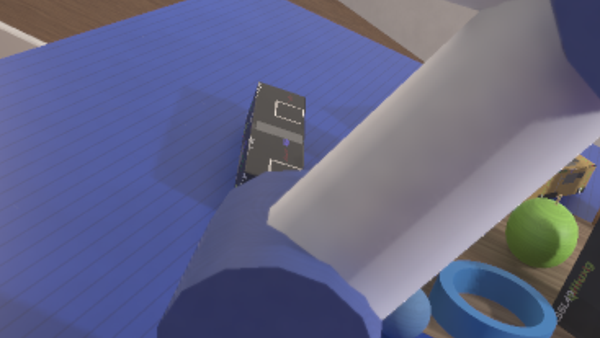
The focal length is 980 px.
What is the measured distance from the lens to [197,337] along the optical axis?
16.49 inches

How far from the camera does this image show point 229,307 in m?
0.411

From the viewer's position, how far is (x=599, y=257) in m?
0.738

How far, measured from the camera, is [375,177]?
1.332ft

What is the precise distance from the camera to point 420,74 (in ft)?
1.352

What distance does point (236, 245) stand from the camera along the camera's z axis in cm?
42.3

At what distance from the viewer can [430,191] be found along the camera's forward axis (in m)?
0.397

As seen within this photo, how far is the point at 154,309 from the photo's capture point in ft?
2.020
